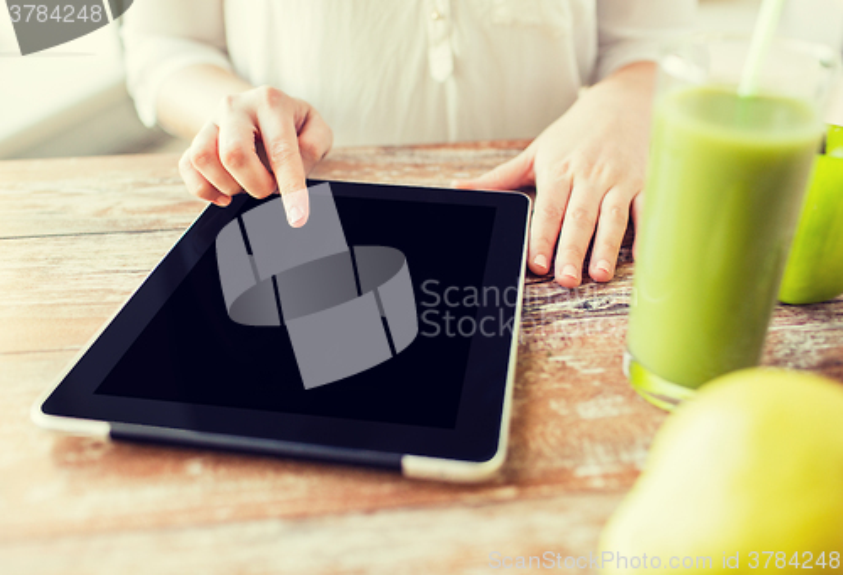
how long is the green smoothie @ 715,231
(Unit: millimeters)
107 millimeters
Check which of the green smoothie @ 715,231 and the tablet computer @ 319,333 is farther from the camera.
the tablet computer
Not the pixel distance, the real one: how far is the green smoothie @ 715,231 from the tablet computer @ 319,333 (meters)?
0.163 meters
